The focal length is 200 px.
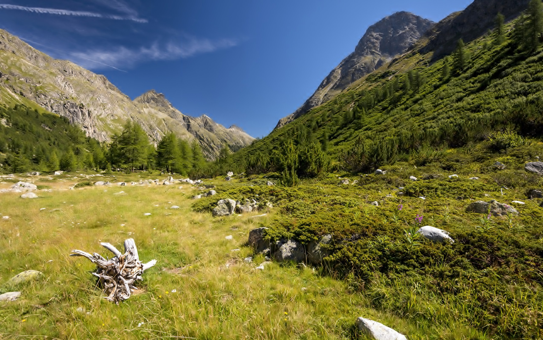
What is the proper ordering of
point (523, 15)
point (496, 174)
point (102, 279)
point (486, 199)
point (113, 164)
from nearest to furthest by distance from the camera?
point (102, 279) → point (486, 199) → point (496, 174) → point (113, 164) → point (523, 15)

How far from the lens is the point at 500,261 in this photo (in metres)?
3.27

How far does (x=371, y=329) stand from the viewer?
2562 mm

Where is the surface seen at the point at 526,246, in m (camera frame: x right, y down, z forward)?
(4.35, 1.30, 3.38)

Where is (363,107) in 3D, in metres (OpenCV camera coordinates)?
(26.80, -18.25, 58.00)

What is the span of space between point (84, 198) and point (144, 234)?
11.4 metres

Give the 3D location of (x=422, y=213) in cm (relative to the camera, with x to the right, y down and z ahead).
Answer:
(429, 124, 564)

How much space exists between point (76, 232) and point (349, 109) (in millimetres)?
75084

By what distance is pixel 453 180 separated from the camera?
10352 mm

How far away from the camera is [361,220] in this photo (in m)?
5.30

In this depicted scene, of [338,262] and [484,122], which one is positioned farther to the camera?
[484,122]

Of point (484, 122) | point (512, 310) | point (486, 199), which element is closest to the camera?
point (512, 310)

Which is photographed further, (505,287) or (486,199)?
(486,199)

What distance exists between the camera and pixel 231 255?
545cm

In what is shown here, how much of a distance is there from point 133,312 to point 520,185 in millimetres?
14379

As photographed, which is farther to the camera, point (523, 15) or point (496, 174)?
point (523, 15)

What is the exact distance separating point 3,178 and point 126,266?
43462 mm

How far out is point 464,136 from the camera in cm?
1855

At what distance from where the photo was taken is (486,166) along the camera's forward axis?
12383mm

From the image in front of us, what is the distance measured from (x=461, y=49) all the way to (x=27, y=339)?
74157 millimetres

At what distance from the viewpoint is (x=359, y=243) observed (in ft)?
14.6

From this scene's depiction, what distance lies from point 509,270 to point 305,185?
1289 centimetres

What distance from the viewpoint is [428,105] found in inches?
1465
